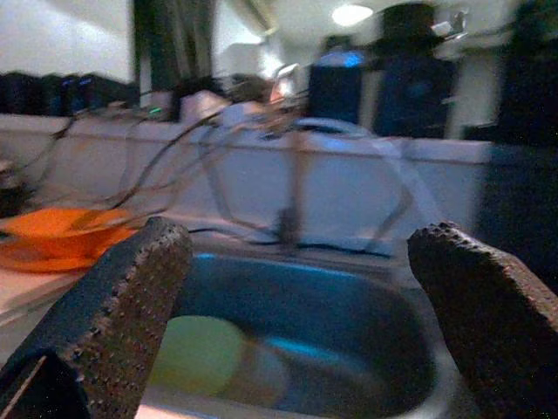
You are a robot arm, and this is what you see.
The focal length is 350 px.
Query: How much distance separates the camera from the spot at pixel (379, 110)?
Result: 68.4 cm
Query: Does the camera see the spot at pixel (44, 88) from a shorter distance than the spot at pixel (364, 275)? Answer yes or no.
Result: no
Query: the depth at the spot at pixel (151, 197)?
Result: 77.3 cm
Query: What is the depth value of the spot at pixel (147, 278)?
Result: 7.5 cm
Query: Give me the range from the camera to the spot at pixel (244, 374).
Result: 46.6 cm
